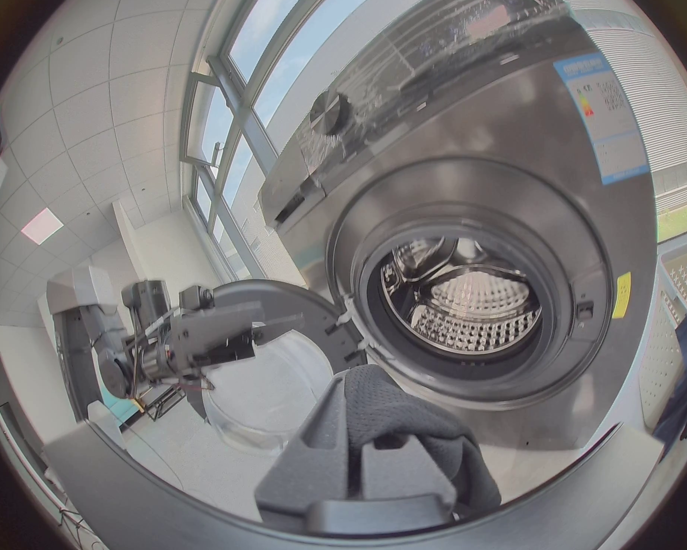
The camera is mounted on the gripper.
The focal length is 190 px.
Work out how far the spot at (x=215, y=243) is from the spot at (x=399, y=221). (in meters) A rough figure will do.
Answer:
About 4.03 meters.
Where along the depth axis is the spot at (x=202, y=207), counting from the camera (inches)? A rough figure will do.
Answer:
About 122 inches.
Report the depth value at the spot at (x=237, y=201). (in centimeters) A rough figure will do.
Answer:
About 213 centimeters.
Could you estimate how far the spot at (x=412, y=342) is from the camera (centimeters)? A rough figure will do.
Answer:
About 41 centimeters.
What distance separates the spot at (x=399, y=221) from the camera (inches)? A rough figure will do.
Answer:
About 9 inches.
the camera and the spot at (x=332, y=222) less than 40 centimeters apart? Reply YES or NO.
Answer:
YES.
